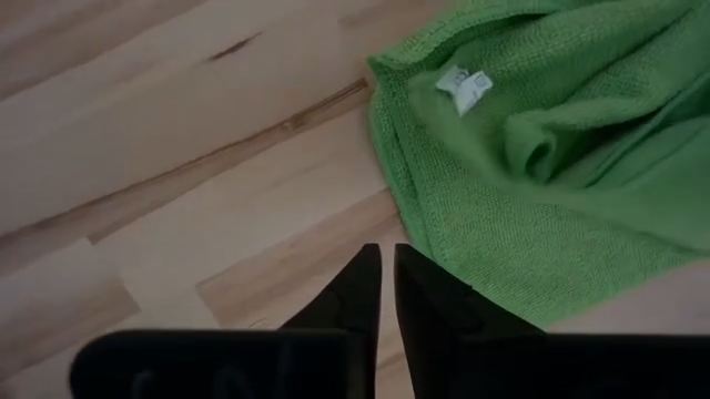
how far ahead along the gripper direction is the green towel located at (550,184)
Tell me briefly. Answer: 3.4 in more.
gripper to the green towel: go left or go right? Tell me briefly. Answer: Right, I think.
